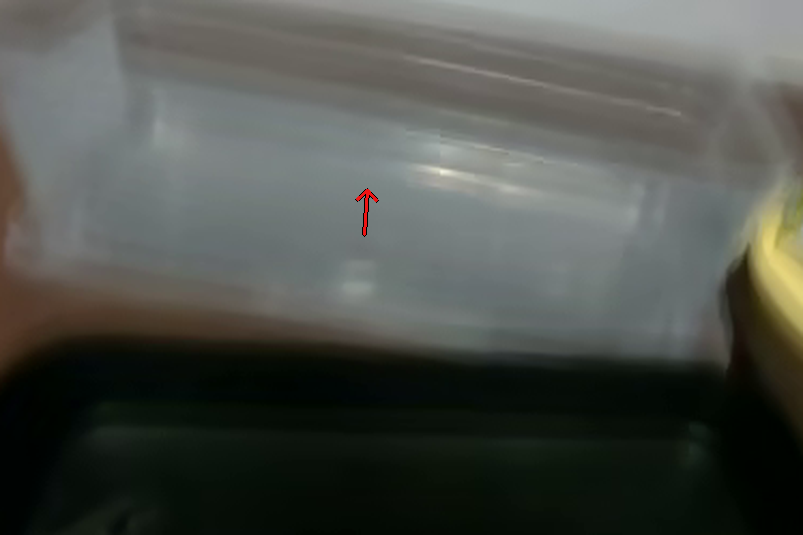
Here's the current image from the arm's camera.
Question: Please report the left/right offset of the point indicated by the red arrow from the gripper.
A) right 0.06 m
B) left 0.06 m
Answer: B

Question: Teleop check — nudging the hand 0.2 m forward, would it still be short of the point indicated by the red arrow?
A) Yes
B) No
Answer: A

